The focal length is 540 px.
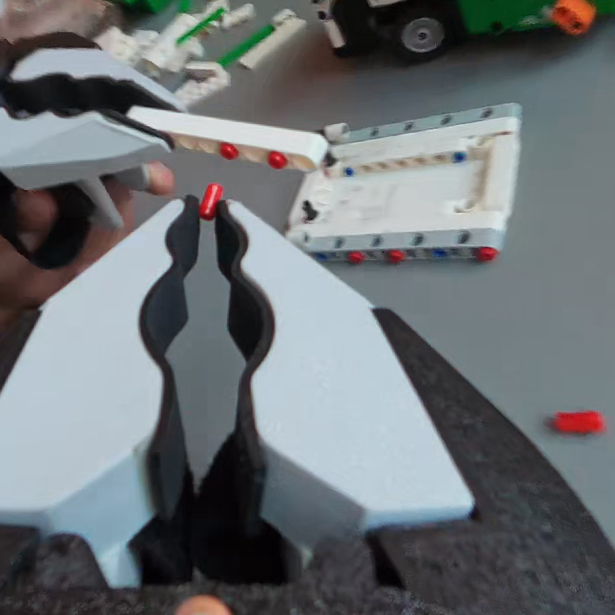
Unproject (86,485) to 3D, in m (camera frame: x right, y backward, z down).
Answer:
(-0.028, -0.064, 0.022)

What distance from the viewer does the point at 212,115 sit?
0.346 m

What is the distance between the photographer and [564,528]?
71 millimetres

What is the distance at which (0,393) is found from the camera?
2.88 inches

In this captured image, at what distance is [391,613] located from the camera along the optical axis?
0.056 m

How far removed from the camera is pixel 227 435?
20.7 centimetres

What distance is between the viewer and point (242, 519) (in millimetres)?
176

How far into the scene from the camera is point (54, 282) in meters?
0.250

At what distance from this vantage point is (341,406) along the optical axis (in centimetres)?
8.1

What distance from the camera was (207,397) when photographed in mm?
220
